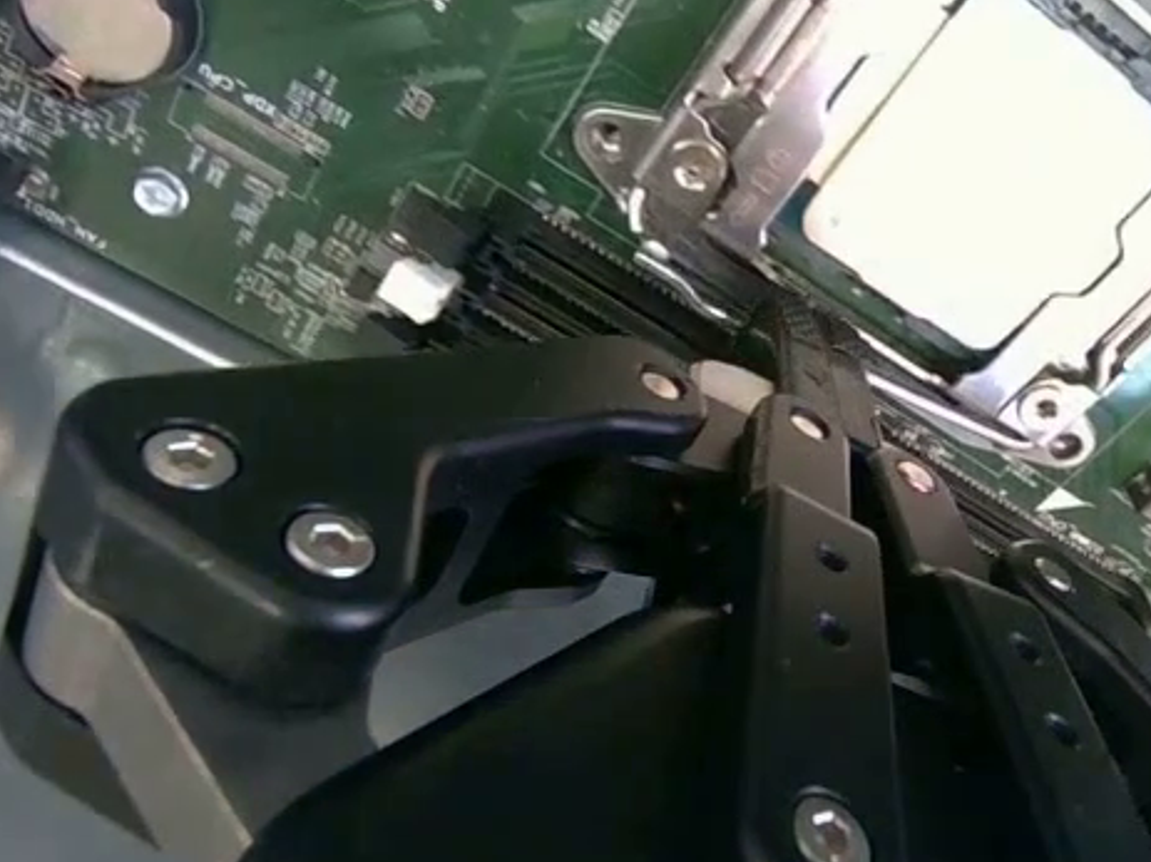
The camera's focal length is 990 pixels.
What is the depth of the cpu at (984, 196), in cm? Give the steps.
Physical size ~ 4.3 cm
Edges: (899, 304), (1098, 53)
Apparent size = sqrt((1098 - 899)**2 + (304 - 53)**2) = 320 px
Depth = focal length * physical size / apparent size = 990 * 4.3 / 320 = 13.3 cm
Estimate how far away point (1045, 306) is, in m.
0.15
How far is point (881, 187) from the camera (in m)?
0.14
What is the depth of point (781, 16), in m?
0.13
